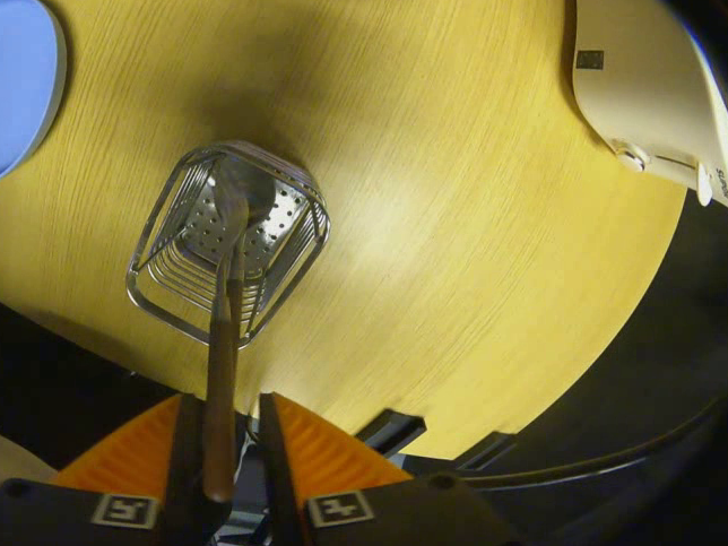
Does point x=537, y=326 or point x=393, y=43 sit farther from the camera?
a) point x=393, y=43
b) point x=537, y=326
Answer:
b
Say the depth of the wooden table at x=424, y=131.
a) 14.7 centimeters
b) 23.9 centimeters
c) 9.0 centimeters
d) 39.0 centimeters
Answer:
b
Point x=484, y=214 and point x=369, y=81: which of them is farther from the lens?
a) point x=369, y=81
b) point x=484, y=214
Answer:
b
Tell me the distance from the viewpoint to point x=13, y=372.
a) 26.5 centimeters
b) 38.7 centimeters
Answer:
a
